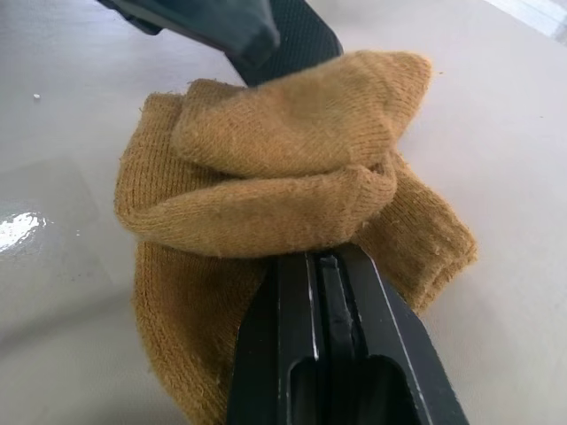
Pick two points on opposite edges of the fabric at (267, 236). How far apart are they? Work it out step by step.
Actual size ~ 7.9 cm
Edge pixels: (136, 270), (435, 194)
Size in the image = sqrt((435 - 136)**2 + (270 - 194)**2) = 309 px
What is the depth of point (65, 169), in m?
0.121
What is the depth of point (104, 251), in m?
0.105
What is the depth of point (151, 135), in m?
0.085
